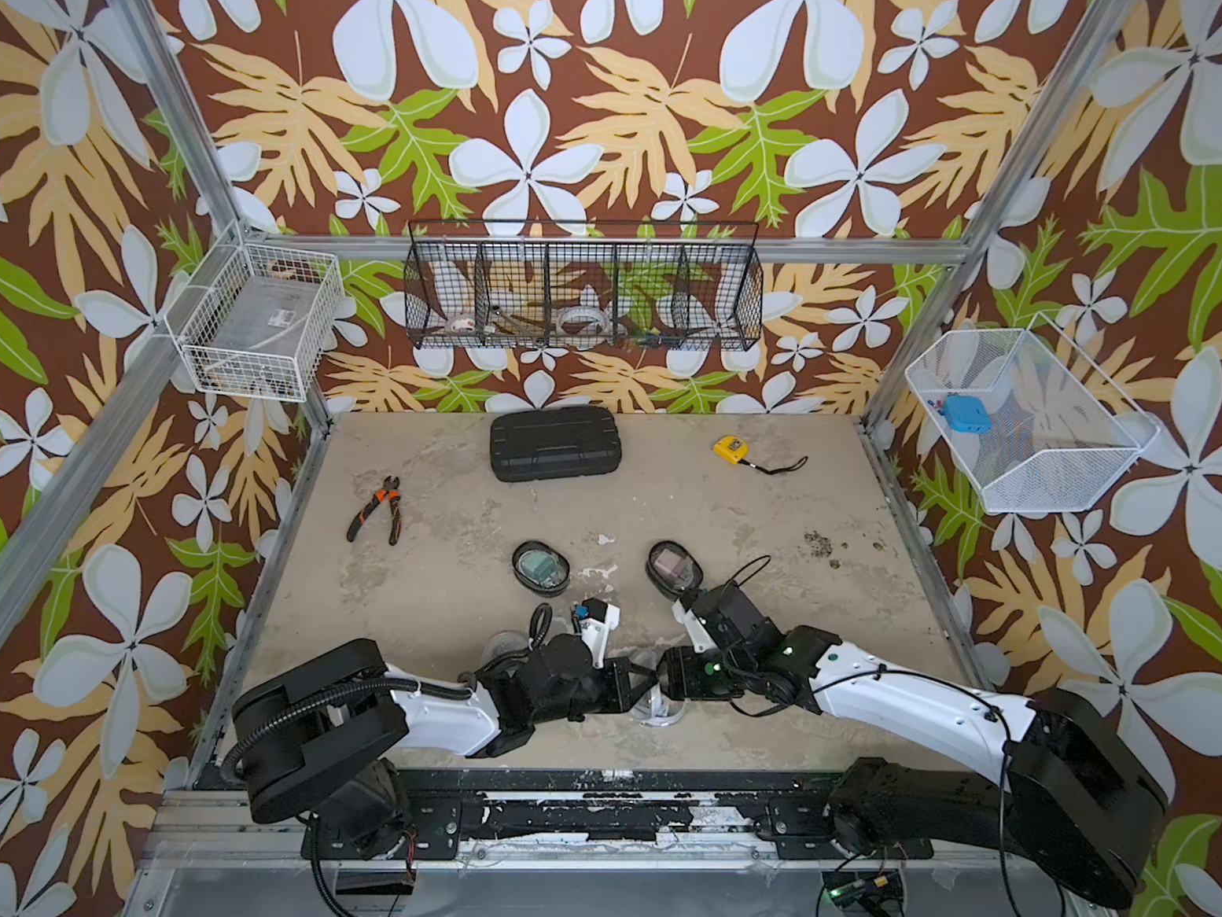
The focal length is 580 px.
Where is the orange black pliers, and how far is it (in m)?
(391, 491), 1.094 m
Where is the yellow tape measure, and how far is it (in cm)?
(734, 449), 115.9 cm
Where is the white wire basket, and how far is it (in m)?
(258, 319), 0.873 m
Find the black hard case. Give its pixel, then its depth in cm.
(558, 441), 112.0 cm
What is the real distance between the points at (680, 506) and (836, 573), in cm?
29.3
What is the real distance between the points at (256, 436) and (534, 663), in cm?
71.1
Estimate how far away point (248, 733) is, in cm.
45.3
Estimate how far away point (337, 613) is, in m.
0.967
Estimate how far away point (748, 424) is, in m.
1.230
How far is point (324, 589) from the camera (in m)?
0.983
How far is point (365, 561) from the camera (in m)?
1.016
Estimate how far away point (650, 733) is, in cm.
83.7
